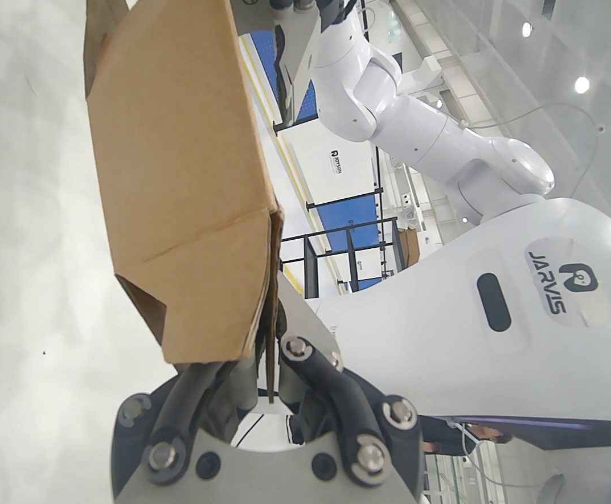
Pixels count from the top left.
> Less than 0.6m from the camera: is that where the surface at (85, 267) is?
Yep
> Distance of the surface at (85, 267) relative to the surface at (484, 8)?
About 6.42m.
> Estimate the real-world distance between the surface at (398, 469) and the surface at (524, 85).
5.67m
